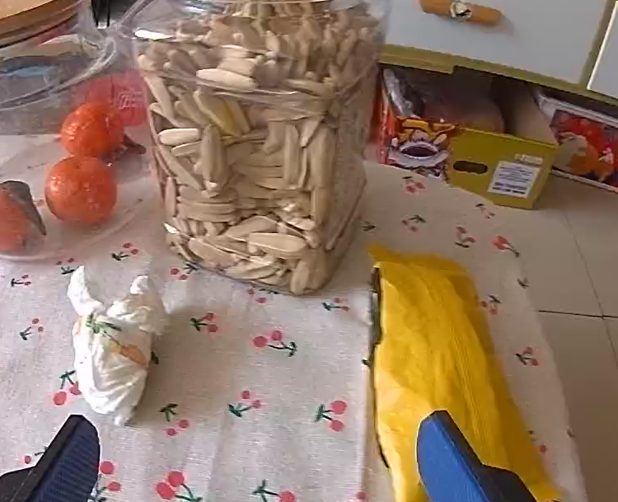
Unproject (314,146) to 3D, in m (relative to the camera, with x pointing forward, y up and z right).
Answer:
(0.189, 0.039, 0.002)

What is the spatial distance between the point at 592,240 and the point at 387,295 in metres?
0.745

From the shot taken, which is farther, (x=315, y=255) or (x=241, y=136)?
(x=315, y=255)

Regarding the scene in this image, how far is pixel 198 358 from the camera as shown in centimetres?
21.3

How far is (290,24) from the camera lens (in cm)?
16.5

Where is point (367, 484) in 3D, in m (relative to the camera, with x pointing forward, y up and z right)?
(0.179, -0.088, 0.024)

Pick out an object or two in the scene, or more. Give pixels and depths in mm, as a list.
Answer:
- seed jar [265, 110]: 185 mm
- yellow wrapper [438, 374]: 191 mm

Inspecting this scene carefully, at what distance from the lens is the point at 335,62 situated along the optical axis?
0.576 ft

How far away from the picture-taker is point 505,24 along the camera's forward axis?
0.672 meters

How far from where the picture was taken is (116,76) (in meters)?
0.228

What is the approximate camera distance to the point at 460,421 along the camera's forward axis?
18.2 centimetres

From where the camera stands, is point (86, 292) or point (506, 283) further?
point (506, 283)

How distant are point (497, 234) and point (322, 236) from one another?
128mm

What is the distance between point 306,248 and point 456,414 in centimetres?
9.4

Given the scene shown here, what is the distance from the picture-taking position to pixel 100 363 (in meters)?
0.180

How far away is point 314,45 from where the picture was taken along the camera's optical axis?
0.170 metres

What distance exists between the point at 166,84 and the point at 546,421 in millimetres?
220

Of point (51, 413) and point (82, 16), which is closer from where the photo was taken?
point (51, 413)
